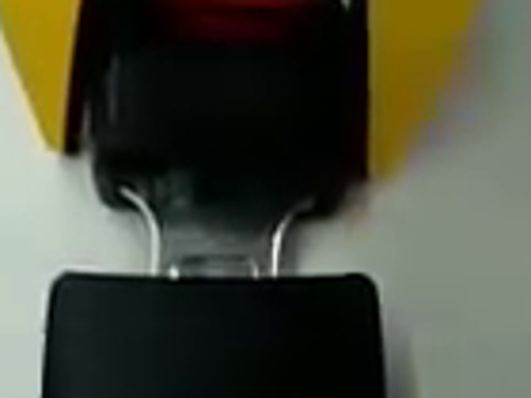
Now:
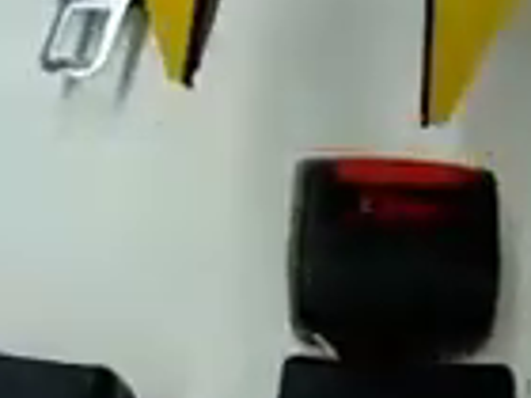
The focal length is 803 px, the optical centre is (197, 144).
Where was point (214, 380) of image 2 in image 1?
out of view
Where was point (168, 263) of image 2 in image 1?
out of view
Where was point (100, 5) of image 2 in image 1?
out of view
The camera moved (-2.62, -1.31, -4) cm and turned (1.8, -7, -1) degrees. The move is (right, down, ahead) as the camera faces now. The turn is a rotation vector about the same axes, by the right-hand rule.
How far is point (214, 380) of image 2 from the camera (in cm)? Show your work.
Match in image 1: out of view, so can't triangulate
Depth ≈ 19.3 cm
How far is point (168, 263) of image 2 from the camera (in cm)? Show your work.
Match in image 1: out of view, so can't triangulate
Depth ≈ 21.3 cm
